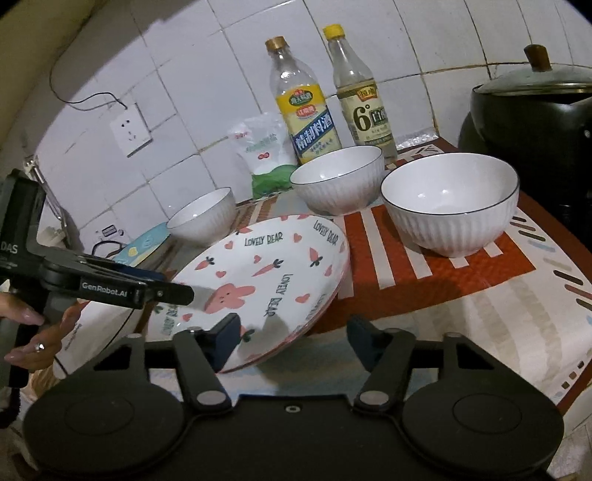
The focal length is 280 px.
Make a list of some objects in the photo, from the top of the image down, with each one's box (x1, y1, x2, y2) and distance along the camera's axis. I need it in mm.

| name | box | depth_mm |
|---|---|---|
| clear plastic bottle | [323, 24, 397, 164] | 368 |
| clear plastic bottle | [265, 36, 341, 164] | 374 |
| white wall socket | [110, 104, 152, 157] | 470 |
| white green plastic bag | [229, 113, 298, 199] | 454 |
| white bowl | [290, 146, 384, 215] | 272 |
| white bowl | [381, 153, 519, 258] | 224 |
| white bowl | [166, 187, 236, 247] | 370 |
| blue plate | [113, 222, 170, 267] | 543 |

